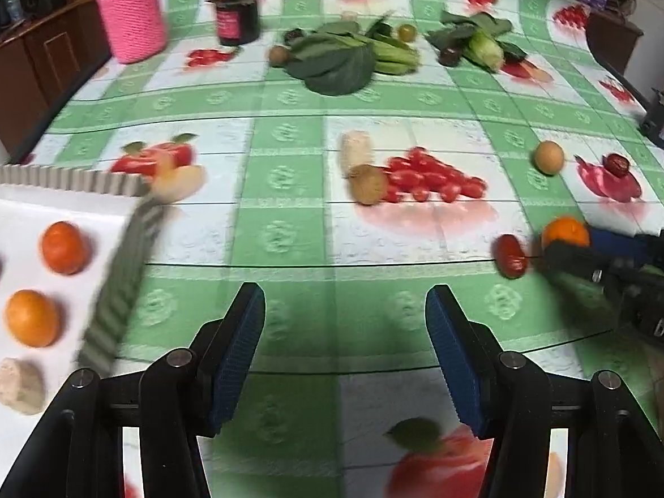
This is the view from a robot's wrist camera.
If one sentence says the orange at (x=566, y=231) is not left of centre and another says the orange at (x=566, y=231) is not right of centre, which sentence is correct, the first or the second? The first
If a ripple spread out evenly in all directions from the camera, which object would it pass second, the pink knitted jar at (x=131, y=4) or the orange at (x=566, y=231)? The pink knitted jar
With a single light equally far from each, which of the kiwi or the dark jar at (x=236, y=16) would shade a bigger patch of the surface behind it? The dark jar
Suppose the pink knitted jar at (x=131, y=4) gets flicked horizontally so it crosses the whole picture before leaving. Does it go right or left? Right
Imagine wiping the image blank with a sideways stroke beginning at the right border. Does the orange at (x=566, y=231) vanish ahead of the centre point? Yes
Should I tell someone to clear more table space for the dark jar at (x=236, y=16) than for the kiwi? Yes
